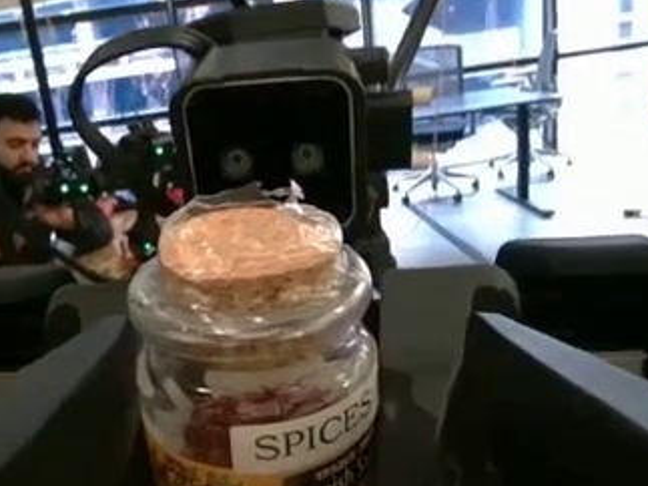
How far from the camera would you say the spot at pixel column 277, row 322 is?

8.4 cm

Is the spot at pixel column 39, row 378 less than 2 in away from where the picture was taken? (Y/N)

N

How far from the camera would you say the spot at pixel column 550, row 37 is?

416.1 cm

